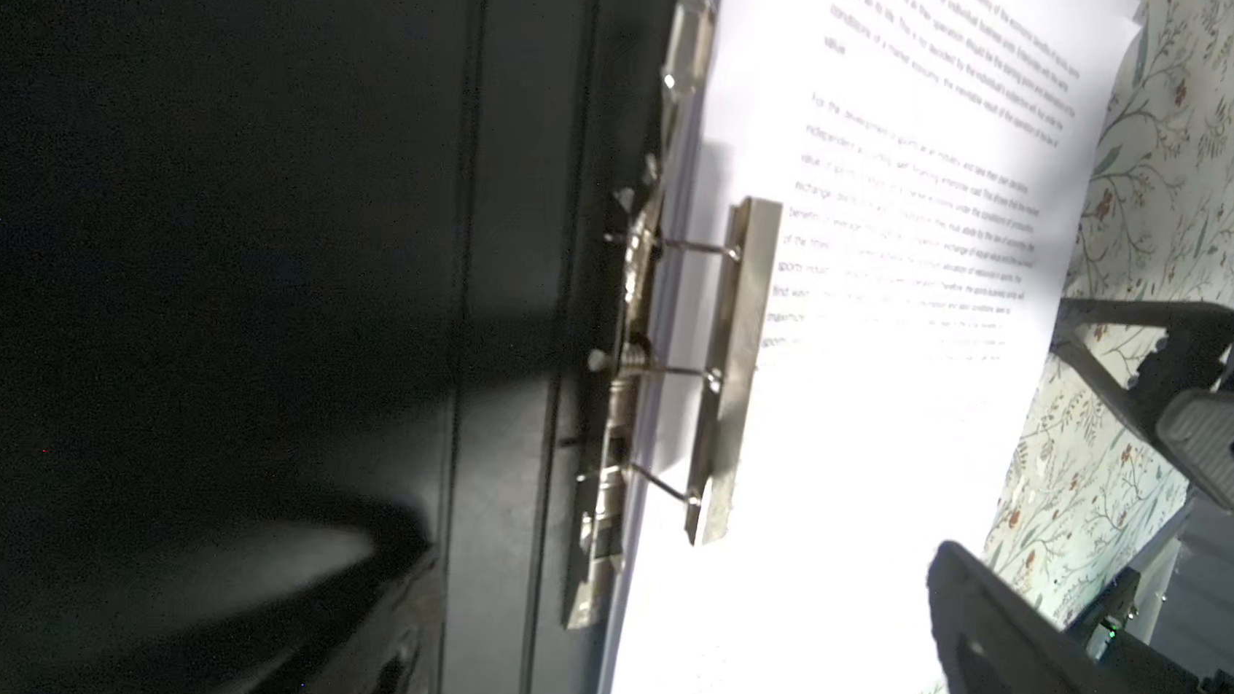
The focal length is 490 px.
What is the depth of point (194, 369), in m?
0.072
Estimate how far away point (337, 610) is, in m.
0.090
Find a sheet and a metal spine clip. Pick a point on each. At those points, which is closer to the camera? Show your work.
Sheet: at (929, 30), depth ~ 13.8 cm
Metal spine clip: at (628, 364), depth ~ 10.5 cm
Compare the depths: 10.5 < 13.8
Answer: metal spine clip
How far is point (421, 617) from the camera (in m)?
0.086
